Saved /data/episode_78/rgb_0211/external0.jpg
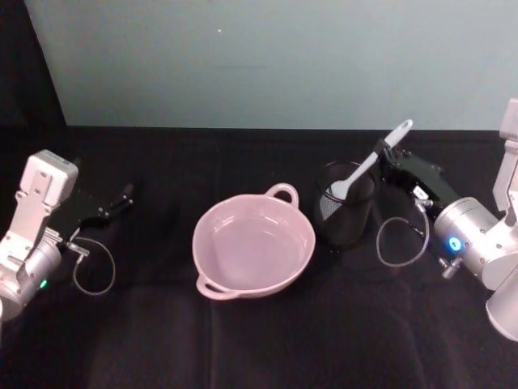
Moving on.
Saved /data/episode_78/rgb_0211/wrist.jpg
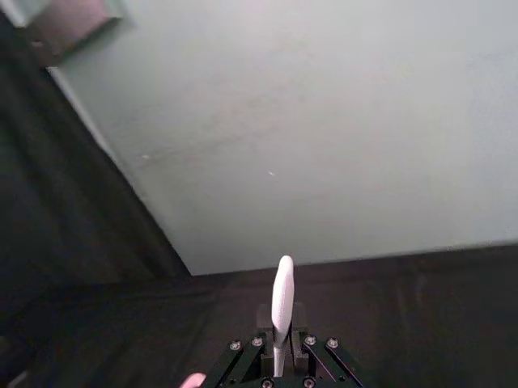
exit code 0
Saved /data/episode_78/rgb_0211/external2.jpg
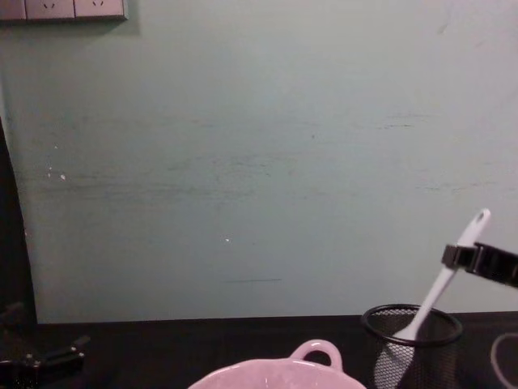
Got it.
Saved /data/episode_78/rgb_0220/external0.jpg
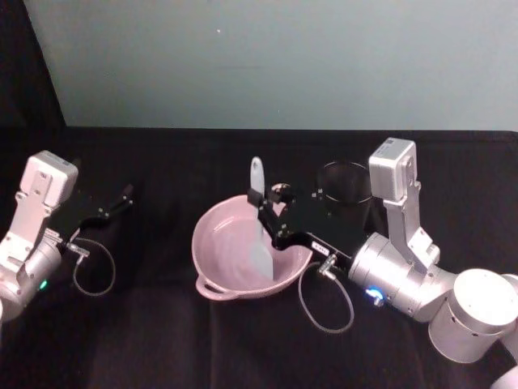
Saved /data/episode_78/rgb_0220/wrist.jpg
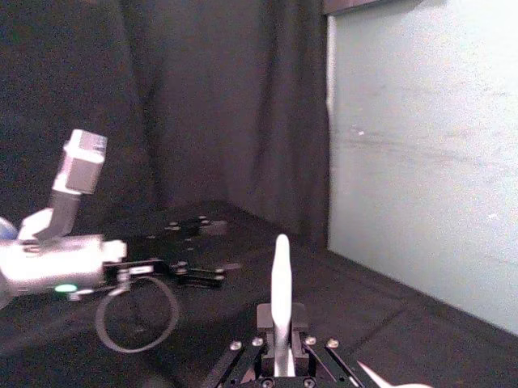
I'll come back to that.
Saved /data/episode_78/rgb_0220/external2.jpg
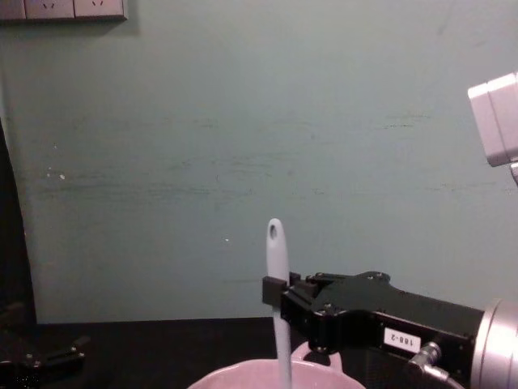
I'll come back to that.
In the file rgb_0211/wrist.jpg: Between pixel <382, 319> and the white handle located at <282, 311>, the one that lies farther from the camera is pixel <382, 319>.
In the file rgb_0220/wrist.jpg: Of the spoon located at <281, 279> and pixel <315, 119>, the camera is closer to the spoon located at <281, 279>.
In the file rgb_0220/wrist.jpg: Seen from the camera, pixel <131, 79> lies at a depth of 70.2 cm.
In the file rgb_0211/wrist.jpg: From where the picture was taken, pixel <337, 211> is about 77.3 cm away.
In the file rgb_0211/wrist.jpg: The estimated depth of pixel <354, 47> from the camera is 58.3 cm.
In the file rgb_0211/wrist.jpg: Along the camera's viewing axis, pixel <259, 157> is 76.1 cm out.
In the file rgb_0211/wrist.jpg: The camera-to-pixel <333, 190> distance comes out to 74.7 cm.
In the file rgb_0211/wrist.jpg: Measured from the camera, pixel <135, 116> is 80.9 cm away.
